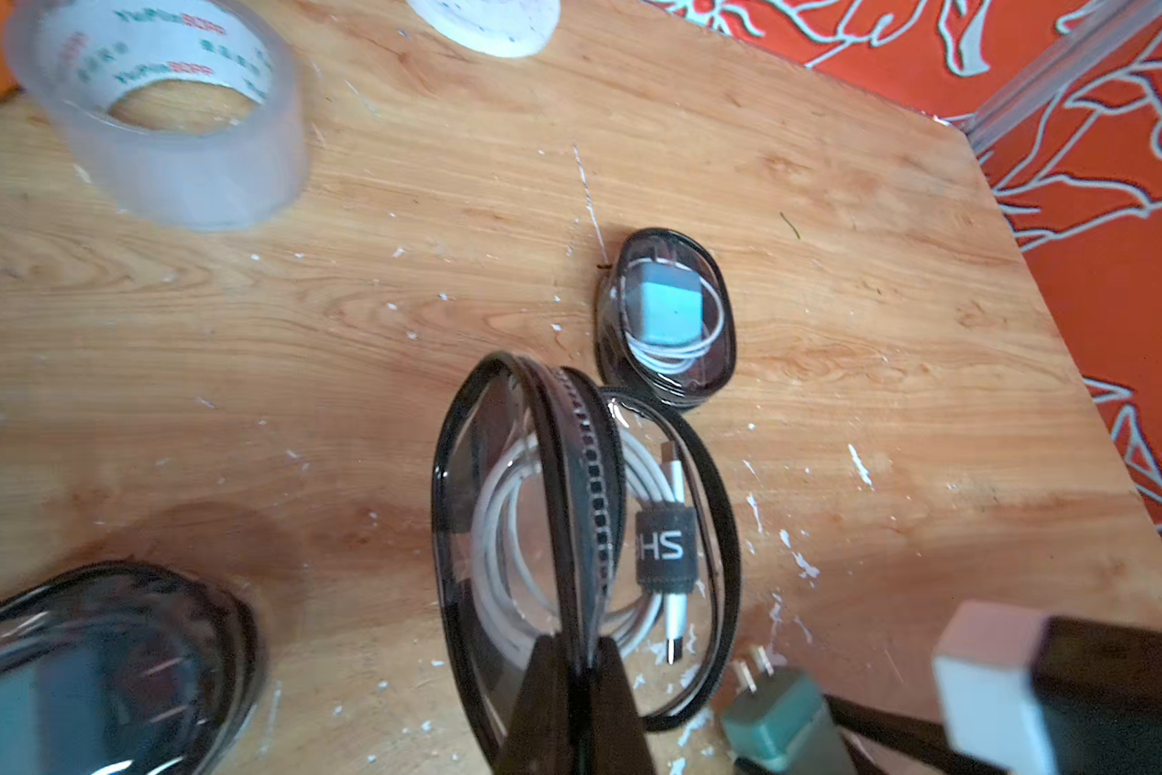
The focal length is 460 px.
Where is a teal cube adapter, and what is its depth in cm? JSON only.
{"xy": [778, 724], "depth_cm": 19.9}
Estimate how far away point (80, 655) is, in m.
0.13
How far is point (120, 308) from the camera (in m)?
0.19
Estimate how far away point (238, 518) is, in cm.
18.2
